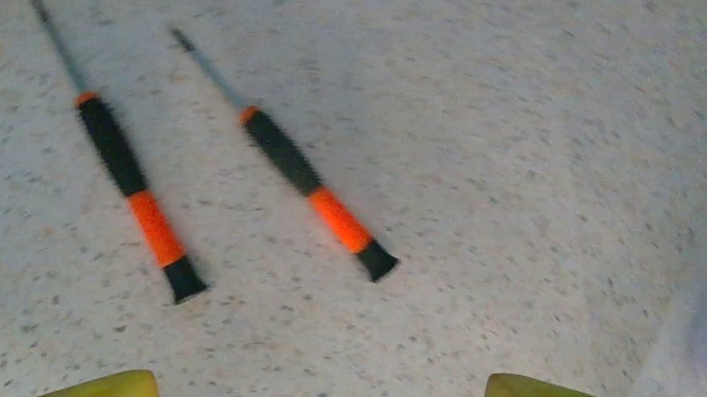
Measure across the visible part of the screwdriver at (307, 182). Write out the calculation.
Physical size: about 14.6 cm
Edge pixels: (170, 26), (387, 272)
Size in pixels = sqrt((387 - 170)^2 + (272 - 26)^2) = 328 px
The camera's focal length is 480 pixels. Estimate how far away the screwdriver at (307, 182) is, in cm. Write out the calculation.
Depth = focal length * physical size / size in pixels = 480 * 14.6 / 328 = 21.4 cm
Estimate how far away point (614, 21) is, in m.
0.257
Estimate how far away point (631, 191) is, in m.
0.251
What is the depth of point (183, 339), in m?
0.204
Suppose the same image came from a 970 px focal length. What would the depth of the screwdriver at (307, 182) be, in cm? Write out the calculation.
Depth = focal length * physical size / size in pixels = 970 * 14.6 / 328 = 43.2 cm
